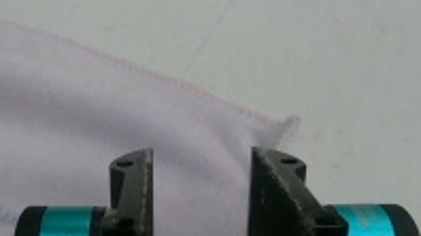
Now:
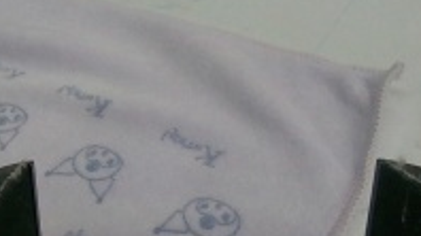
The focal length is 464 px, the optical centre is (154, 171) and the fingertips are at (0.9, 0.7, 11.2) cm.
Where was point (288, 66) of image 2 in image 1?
[159, 98]
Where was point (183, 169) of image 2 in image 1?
out of view
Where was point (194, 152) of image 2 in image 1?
[9, 228]
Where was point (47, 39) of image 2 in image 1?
out of view
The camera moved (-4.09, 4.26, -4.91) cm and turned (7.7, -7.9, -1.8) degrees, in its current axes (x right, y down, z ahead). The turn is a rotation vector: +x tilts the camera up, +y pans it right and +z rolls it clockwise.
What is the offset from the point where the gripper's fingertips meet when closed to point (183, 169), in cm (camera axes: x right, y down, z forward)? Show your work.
In image 1: out of view, so can't triangulate
Estimated depth ≈ 18.4 cm
Right of the camera = (x - centre x) × depth / focal length = (183 - 154) × 18.4 / 464 = 1.1 cm
Down from the camera = (y - centre y) × depth / focal length = (169 - 171) × 18.4 / 464 = -0.1 cm
Offset = (right, down, depth) - fingertips = (1.1, -0.1, 18.4) - (0.9, 0.7, 11.2) = (0.2, -0.8, 7.2) cm
Between the fingers? no
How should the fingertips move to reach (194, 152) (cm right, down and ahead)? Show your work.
In image 1: (9, 228)
Lens distortion: small
Corrected for the turn = (9, 228) rotated by (-7.7, 7.9, 1.8) degrees = (71, 286)
Parallax in y = 286 - 152 = 134 px
Pixels from centre = 286 - 171 = 115 px
Depth = (focal length × move down - pixels from centre × move ahead) / parallax = (464 × 4.26 - 115 × (-4.91)) / 134 = (1976.64 - (-564.65)) / 134 = 2541.29 / 134 = 19.0 cm
Right of the camera = (x - centre x) × depth / focal length = (194 - 154) × 19.0 / 464 = 1.6 cm
Down from the camera = (y - centre y) × depth / focal length = (152 - 171) × 19.0 / 464 = -0.8 cm
Offset = (right, down, depth) - fingertips = (1.6, -0.8, 19.0) - (0.9, 0.7, 11.2) = (0.7, -1.5, 7.8) cm
Between the fingers? no
